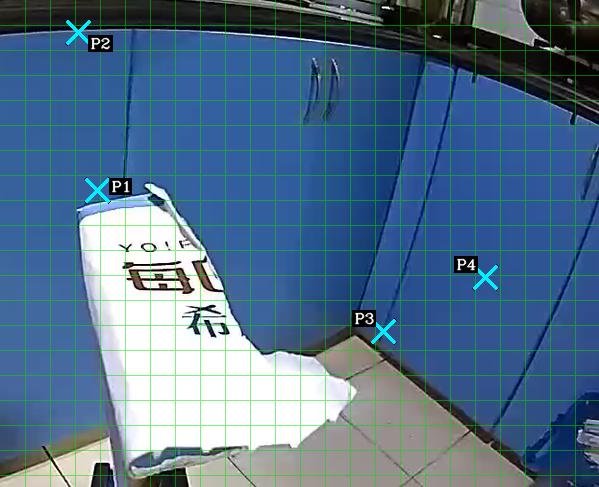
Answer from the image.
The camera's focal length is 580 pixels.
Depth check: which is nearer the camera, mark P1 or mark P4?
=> Mark P1.
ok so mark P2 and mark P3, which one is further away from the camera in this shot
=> Mark P3.
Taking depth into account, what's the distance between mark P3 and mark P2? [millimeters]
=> 1057 millimeters.
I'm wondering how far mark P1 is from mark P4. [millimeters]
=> 838 millimeters.
